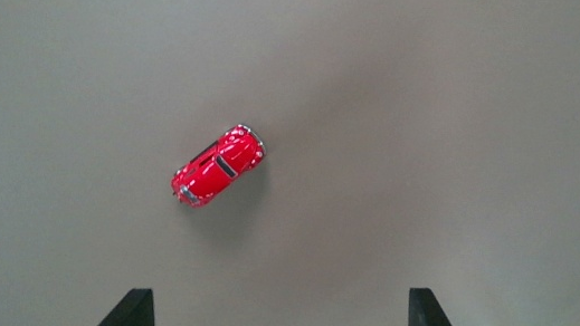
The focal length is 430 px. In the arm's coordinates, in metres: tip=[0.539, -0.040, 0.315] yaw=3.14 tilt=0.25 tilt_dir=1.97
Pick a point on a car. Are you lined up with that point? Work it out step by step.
Car: at (237, 151)
Going straight down, the gripper lands at: (269, 99)
Offset right in the picture ≈ -0.033 m
Offset up in the picture ≈ -0.034 m
Picture right, in the arm's axes = (cos(yaw), sin(yaw)) = (cos(3.14), sin(3.14)) = (-1.000, 0.002)
Picture up, in the arm's axes = (-sin(yaw), cos(yaw)) = (-0.002, -1.000)
Move = offset right * picture right + offset up * picture up = -0.033 * (-1.000, 0.002) + (-0.034) * (-0.002, -1.000) = (0.033, 0.034) m
Target = tip + move = (0.539, -0.040) + (0.033, 0.034) = (0.572, -0.006) m
Length of the move = sqrt(0.033^2 + 0.034^2) = 0.047 m
Lined up (within 0.02 m)? 0.047 >= 0.02, so no
